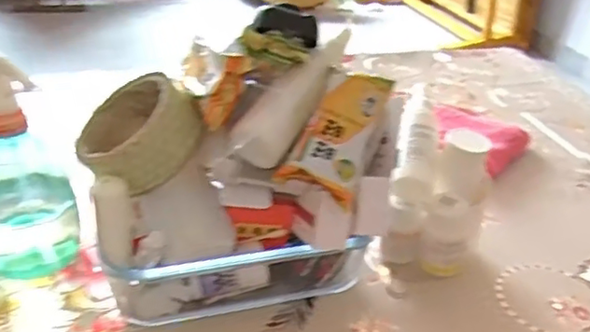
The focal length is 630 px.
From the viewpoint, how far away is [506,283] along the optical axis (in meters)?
0.520

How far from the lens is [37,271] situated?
19.81 inches

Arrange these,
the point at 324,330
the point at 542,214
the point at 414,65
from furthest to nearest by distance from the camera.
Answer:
1. the point at 414,65
2. the point at 542,214
3. the point at 324,330

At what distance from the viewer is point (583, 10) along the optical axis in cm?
222.3

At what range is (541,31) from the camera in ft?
7.809

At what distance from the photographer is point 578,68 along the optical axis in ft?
7.427

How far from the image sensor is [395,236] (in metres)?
0.516

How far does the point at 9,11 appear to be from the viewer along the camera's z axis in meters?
2.322

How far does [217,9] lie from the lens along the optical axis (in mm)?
2586

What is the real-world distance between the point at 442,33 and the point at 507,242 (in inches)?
82.81

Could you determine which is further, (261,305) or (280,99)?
(261,305)

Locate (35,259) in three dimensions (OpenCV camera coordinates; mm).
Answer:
(-209, 75, 503)

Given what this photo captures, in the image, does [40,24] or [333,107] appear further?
[40,24]

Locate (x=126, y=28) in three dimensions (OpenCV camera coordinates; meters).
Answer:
(-0.652, -0.532, 2.424)

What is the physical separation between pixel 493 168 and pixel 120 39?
202.5cm

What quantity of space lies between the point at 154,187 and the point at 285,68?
0.125m

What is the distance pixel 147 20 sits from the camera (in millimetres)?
2461

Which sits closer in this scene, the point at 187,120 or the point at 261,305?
the point at 187,120

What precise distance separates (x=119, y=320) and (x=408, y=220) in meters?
0.238

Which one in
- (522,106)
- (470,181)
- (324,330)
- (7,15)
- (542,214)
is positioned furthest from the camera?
(7,15)

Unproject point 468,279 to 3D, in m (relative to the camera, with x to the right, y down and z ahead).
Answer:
(0.144, 0.094, 0.522)

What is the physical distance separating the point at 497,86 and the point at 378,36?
71.12 inches

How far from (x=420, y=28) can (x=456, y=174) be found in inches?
86.49
